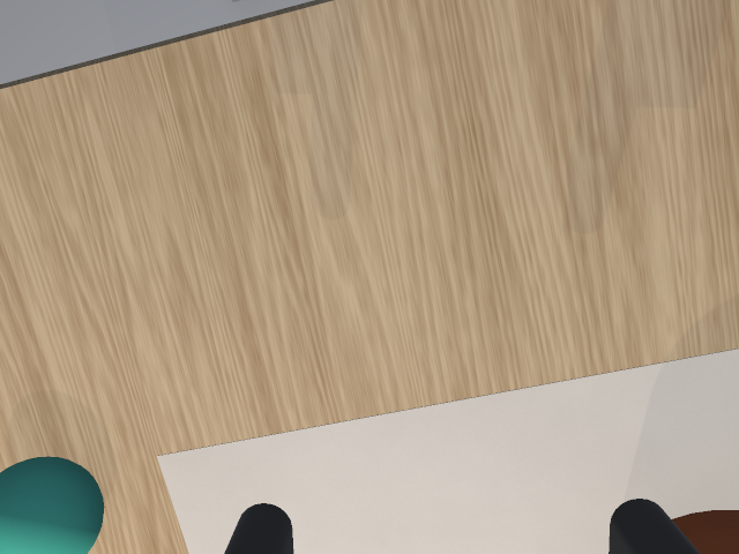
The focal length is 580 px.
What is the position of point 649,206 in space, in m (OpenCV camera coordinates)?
(0.081, -0.021, 0.169)

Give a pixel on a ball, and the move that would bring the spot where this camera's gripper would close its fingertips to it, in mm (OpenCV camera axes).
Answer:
(49,508), offset (-114, 21, 71)

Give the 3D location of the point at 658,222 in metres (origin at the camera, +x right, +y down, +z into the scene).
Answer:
(0.084, -0.016, 0.170)

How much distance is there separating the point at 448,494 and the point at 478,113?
0.404 ft

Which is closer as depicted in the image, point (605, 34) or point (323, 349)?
point (605, 34)

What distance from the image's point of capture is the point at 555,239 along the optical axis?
17.4 cm

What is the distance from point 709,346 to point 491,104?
0.098 meters

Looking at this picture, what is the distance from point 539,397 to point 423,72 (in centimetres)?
10.6

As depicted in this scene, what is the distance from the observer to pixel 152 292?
0.194 meters

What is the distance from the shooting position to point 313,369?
0.192 m

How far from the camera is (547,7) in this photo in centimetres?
16.2

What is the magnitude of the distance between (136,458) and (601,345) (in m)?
0.163

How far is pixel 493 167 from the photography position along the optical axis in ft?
0.566

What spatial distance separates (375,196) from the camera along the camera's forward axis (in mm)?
179

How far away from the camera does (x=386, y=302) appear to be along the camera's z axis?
18.5 centimetres

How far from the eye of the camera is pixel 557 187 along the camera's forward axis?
0.562 feet
